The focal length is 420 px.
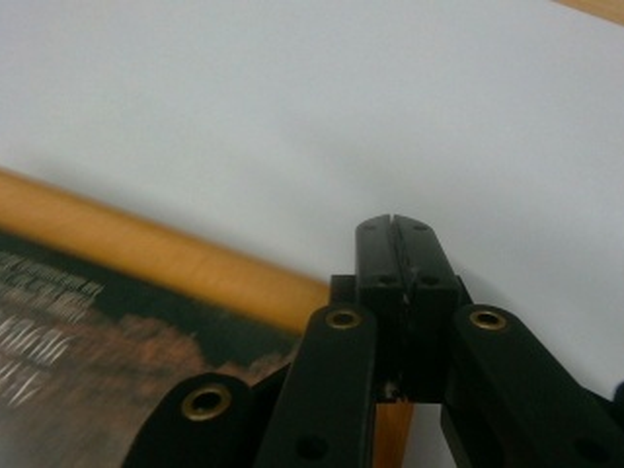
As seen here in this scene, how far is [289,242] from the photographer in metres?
0.148

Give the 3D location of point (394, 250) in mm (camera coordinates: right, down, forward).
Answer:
(18, 4, 91)

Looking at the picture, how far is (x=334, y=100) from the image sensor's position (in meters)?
0.181

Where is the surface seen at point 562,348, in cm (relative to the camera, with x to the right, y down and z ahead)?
(7.1, 3.3, 11.4)

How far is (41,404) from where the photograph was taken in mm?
99

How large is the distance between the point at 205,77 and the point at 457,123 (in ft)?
0.387

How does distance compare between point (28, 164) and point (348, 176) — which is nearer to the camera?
point (348, 176)

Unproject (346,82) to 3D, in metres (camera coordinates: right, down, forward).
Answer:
(0.015, -0.067, 0.186)

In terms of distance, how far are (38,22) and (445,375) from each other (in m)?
0.288

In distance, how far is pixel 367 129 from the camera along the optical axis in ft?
0.556

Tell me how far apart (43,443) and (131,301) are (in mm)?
37

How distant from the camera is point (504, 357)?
61mm

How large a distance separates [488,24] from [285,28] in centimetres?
9.9

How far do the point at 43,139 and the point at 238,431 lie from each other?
192mm

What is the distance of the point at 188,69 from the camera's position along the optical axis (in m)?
0.209

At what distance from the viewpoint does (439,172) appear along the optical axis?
0.153 metres

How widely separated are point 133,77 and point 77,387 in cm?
16.2

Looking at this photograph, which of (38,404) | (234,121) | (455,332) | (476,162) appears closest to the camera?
(455,332)

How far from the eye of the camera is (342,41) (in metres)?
0.202

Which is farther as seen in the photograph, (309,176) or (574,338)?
(309,176)

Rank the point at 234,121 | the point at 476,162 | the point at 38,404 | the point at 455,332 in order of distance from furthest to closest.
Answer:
the point at 234,121 → the point at 476,162 → the point at 38,404 → the point at 455,332

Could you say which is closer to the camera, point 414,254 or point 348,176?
point 414,254

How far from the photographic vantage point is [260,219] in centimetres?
15.6
